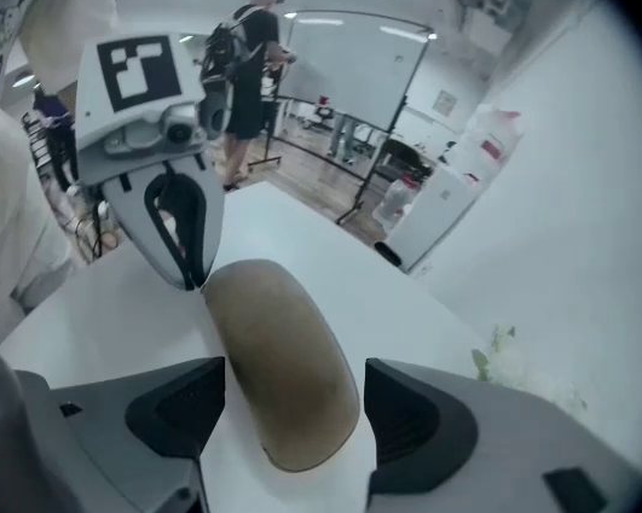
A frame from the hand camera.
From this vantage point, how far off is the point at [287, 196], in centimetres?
The point at [287, 196] sits about 31.4 cm away.

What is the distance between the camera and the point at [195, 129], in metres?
About 0.100 m from the camera.

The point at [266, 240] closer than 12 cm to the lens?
nope

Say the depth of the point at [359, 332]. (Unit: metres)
Roughly 0.186 m.

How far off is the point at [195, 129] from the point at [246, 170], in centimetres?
About 220.6 cm.

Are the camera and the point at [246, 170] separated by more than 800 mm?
yep

